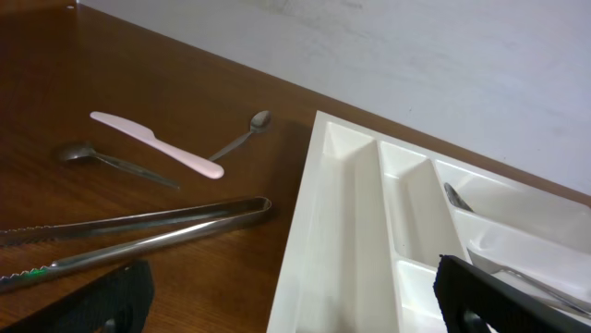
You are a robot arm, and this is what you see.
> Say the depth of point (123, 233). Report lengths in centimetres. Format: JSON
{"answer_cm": 25.4}
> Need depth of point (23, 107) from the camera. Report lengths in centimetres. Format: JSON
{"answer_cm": 33.4}
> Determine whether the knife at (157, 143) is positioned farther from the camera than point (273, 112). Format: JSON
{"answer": false}
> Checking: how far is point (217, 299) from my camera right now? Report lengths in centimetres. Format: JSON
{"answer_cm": 23.5}
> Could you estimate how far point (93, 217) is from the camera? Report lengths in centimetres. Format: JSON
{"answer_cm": 25.8}
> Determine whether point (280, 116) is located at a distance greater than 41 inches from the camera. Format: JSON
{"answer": false}
